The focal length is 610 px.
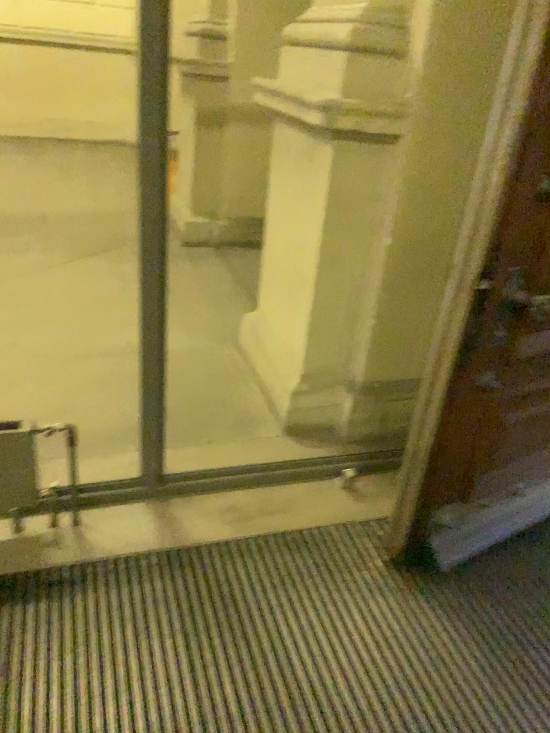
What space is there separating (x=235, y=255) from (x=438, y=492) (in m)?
3.20

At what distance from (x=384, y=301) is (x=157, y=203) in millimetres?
1051

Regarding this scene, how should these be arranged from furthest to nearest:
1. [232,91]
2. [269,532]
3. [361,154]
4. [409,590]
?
[232,91] → [361,154] → [269,532] → [409,590]

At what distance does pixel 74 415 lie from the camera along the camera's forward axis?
257 centimetres

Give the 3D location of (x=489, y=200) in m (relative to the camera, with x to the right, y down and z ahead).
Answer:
(0.51, -0.37, 1.43)

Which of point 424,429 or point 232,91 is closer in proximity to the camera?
point 424,429

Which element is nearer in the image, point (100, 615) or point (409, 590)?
point (100, 615)

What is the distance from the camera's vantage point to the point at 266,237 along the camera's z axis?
9.64 feet

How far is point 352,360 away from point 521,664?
1.29 m

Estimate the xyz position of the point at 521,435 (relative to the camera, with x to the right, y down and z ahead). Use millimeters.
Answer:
(814, 253, 1997)

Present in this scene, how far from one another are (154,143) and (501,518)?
1.63m

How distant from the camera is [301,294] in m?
2.54

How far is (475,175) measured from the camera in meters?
1.45

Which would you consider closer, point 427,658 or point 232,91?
point 427,658

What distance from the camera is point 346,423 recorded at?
2.59 metres

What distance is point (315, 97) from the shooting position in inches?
89.6

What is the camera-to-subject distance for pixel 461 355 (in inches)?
64.4

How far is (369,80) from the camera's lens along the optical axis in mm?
2070

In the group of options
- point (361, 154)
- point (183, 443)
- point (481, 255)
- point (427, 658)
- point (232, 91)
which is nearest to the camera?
point (481, 255)

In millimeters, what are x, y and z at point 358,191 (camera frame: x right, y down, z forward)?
(315, -624, 2271)

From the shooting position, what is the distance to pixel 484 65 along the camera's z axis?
2047 millimetres

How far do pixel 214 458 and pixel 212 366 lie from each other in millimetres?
774

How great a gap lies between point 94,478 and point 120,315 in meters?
1.44
